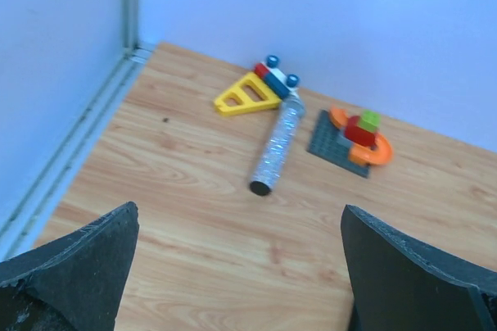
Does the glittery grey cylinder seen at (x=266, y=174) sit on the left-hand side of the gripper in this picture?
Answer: no
